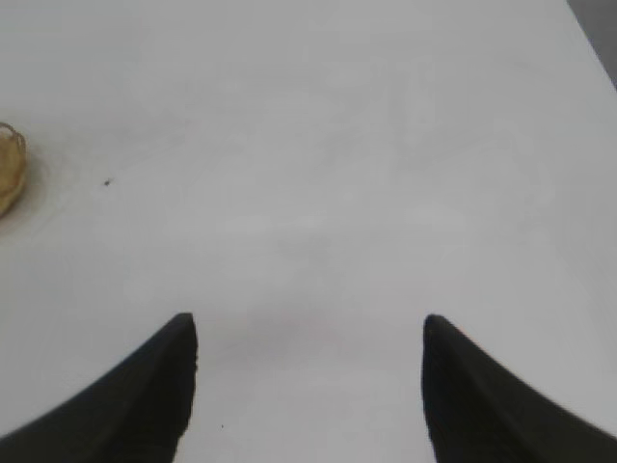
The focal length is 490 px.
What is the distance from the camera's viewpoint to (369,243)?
39.2 cm

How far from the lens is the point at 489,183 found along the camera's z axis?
41.7 cm

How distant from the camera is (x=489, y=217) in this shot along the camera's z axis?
0.399m

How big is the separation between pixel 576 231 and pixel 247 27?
1.309ft

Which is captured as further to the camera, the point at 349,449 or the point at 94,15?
the point at 94,15

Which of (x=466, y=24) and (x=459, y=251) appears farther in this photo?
(x=466, y=24)

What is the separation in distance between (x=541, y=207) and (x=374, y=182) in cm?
13.5

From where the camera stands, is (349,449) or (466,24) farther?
(466,24)

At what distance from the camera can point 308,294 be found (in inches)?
14.58

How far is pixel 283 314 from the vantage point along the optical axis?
1.190 ft

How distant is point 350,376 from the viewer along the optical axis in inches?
13.14

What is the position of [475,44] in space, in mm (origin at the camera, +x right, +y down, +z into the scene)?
(171, -183, 519)

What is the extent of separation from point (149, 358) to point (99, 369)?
0.289 metres

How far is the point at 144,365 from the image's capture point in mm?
93

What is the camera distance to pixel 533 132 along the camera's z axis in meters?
0.446

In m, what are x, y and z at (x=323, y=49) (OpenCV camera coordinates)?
(0.013, -0.184, 0.532)

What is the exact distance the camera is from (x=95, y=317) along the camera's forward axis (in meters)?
0.372

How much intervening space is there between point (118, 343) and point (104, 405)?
0.304 metres

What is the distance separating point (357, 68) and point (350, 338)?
0.949 ft

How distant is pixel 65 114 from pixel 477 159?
0.401 meters

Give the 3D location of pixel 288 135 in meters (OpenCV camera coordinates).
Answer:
(-0.022, -0.080, 0.464)
